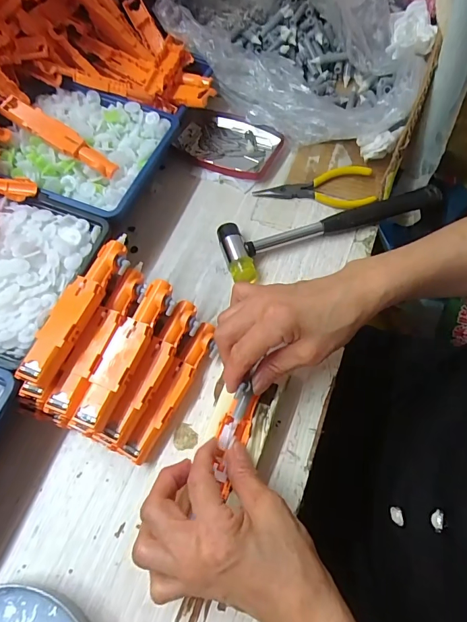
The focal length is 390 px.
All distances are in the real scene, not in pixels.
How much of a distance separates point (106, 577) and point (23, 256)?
25.1 centimetres

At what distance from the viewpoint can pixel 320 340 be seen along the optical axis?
26.2 centimetres

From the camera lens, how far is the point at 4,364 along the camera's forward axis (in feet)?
0.991

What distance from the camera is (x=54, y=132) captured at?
369 millimetres

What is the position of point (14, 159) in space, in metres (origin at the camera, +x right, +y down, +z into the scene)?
(-0.210, -0.146, 0.376)

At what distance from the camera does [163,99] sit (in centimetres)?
42.5

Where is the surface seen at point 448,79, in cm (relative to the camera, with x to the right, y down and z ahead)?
(21.8, -23.4, 36.7)

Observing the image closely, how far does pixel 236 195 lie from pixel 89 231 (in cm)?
16.2

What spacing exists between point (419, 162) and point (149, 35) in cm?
35.8

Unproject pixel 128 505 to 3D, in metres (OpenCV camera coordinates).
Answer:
(-0.078, 0.145, 0.311)

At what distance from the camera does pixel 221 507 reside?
234 mm

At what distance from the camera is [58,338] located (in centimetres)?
28.7

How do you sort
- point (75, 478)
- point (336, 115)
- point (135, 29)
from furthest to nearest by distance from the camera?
point (135, 29) > point (336, 115) > point (75, 478)

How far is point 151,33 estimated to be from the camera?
45.2cm

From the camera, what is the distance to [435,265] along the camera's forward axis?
282mm

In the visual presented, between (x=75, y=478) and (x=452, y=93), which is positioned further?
(x=452, y=93)

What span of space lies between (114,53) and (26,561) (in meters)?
0.490

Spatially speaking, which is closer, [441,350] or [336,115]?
[441,350]

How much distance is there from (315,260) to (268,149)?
15.9 centimetres

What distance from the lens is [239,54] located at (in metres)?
0.421

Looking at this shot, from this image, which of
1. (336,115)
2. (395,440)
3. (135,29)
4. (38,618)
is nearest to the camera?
(38,618)

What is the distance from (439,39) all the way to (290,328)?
0.334 meters
